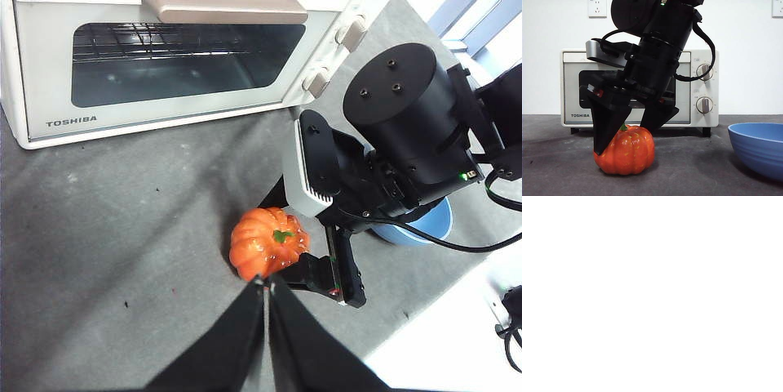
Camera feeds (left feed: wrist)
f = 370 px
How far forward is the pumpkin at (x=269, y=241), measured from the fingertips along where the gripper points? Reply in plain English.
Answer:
Measured along the approach axis, the fingertips are short of the pumpkin at (x=269, y=241) by 0.200 m.
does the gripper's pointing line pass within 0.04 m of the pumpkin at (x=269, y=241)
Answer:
no
